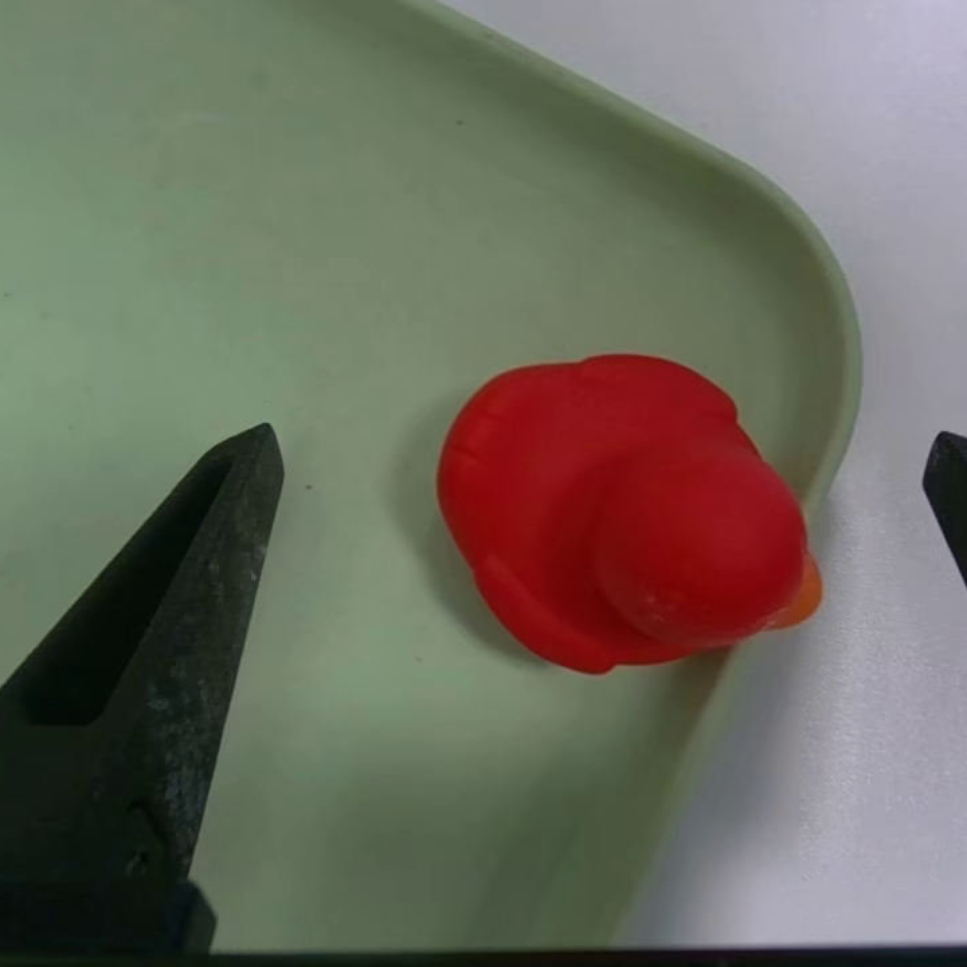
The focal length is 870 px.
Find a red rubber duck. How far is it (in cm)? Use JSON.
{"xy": [623, 511], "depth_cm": 10.9}
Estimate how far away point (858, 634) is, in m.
0.146
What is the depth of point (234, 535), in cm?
10.1
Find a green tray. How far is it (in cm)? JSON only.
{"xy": [18, 267], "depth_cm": 13.7}
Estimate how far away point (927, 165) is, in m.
0.151
